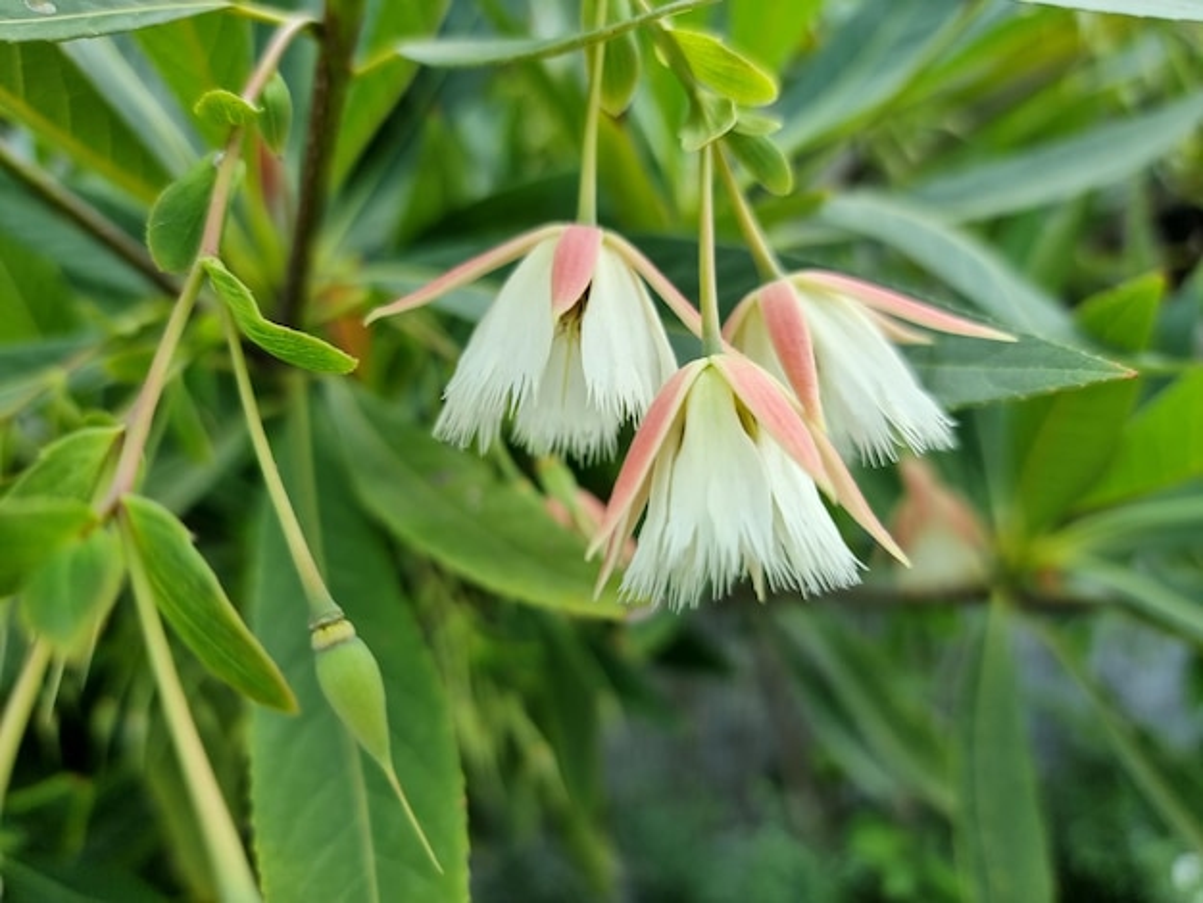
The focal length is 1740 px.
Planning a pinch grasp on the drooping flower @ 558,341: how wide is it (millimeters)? roughly 28 mm
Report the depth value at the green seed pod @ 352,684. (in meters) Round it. roughly 0.16 m
